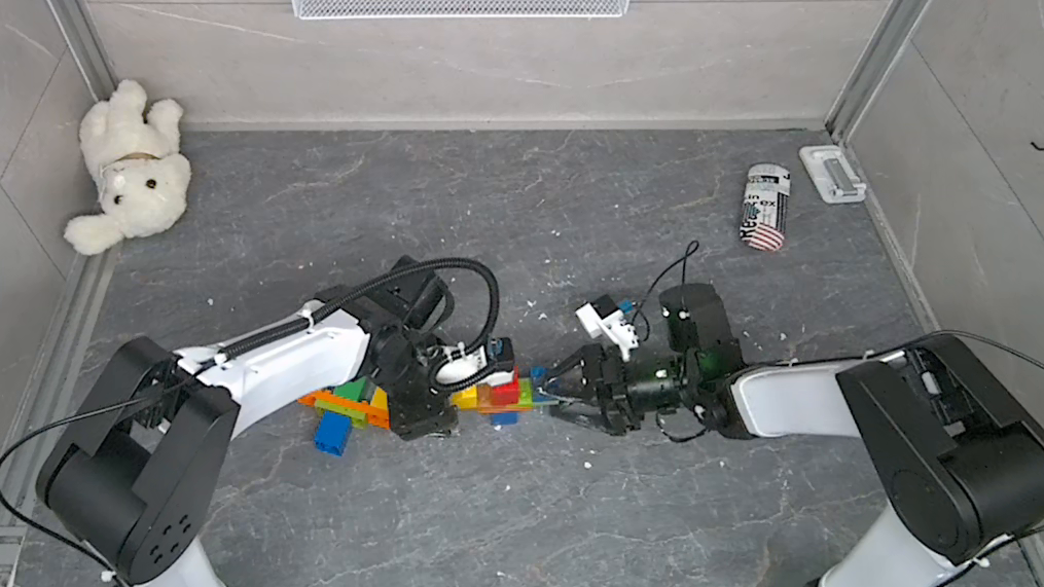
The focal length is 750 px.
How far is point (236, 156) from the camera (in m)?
1.21
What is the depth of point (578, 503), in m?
0.85
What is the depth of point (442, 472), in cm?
87.9
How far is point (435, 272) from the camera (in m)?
0.76
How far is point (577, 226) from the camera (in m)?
1.11
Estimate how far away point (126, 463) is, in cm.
48.5
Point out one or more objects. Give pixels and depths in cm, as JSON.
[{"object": "flag pattern can", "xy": [766, 183], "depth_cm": 111.2}, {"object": "white teddy bear", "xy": [132, 150], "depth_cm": 109.3}]
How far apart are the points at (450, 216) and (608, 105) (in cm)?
34.4
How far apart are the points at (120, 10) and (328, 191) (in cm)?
40.0
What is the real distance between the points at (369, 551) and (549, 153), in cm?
64.4
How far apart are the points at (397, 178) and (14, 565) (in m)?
0.68
